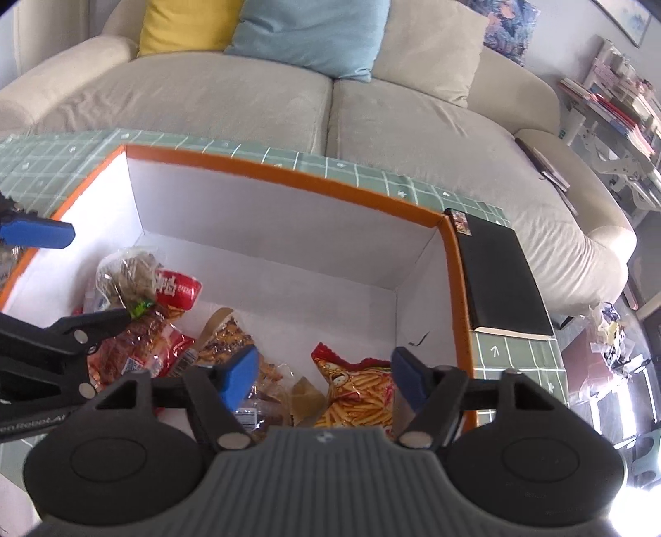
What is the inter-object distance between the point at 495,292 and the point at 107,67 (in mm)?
1176

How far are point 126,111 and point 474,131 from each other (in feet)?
2.719

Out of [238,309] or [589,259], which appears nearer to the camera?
[238,309]

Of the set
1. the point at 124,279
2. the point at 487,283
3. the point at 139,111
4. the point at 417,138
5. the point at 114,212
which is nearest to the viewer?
the point at 124,279

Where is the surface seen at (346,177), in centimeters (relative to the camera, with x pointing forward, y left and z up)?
(43.7, -2.7, 14.8)

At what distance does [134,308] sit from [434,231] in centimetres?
24.7

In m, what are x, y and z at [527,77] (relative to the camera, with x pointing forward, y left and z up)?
(0.845, -0.798, 0.805)

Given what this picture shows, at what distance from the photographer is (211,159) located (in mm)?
217

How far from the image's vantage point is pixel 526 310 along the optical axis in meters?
0.348

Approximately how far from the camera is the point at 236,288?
0.928 feet

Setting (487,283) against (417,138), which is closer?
(487,283)

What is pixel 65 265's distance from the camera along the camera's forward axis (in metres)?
0.171

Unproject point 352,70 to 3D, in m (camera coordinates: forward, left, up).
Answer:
(0.707, -0.066, 0.569)

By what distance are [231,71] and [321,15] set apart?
31.4 centimetres

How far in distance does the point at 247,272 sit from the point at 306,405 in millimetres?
140

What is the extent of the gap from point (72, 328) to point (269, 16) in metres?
0.928

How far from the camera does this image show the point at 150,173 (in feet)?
0.748

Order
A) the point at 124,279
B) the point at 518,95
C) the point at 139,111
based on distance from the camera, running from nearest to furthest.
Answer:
the point at 124,279 → the point at 139,111 → the point at 518,95

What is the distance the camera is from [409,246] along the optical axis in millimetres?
267

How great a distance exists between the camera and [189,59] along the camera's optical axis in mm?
642

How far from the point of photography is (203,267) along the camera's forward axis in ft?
0.942

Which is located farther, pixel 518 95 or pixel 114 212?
pixel 518 95

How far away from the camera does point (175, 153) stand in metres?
0.214
